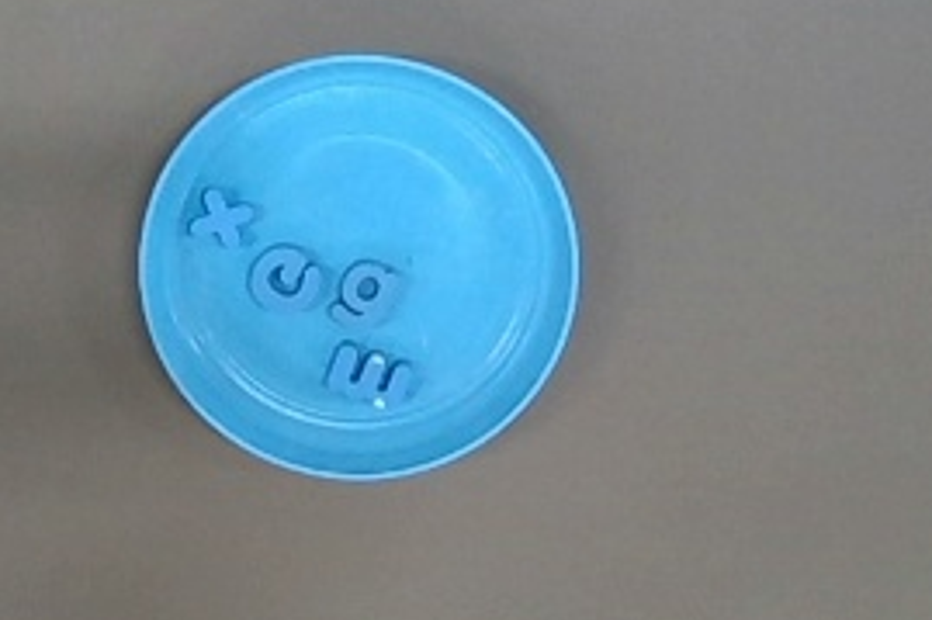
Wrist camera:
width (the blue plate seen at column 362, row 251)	19.7 centimetres
